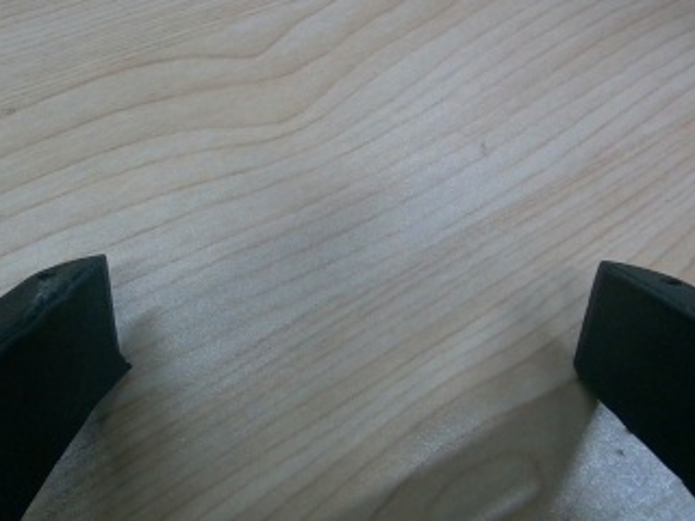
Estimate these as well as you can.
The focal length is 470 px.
Estimate how far from the lens point [511, 344] is. I need it in centimeters.
=> 10.1cm
What's the distance to point [392, 404] from the camera position (centimeters)?
=> 9.4cm
How far away does point [611, 229] sit from the point where this was shot (centimeters)?
=> 11.5cm
At what distance from the camera does point [107, 465] appear (centimeters)?
=> 8.4cm
Point [450, 116] closer than 20cm to the lens? Reply YES or NO.
=> YES
Is the camera more than 30cm away from point [222, 94]? Reply YES or NO.
=> NO
Point [365, 122] is how far from the camera (centimeters)?
=> 12.3cm
